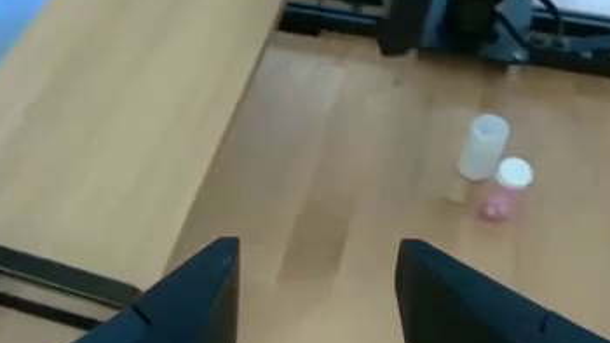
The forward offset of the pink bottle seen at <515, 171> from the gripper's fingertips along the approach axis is 33.0 centimeters.
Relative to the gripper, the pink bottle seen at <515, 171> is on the right.
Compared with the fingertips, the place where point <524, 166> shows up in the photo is higher.
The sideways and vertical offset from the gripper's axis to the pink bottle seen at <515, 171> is 18.6 centimeters right and 10.0 centimeters down.
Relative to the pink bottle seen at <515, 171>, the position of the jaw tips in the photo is lower.
